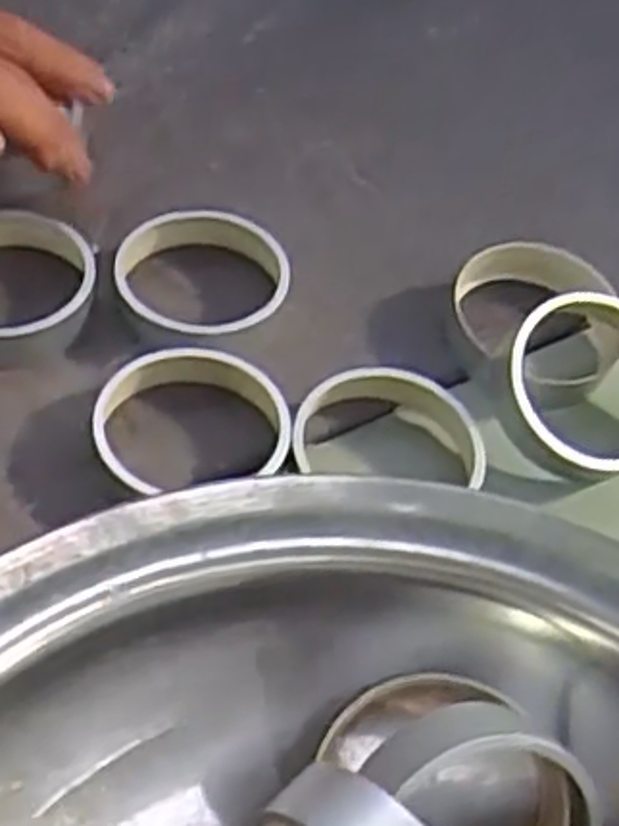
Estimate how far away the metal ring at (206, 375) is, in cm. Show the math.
Edge pixels: (90, 421), (291, 421)
True size ≈ 6.8 cm
Apparent size = 291 − 90 = 201 px
Focal length ≈ 1130 px
Depth = focal length × true size / apparent size = 1130 × 6.8 / 201 = 38.2 cm
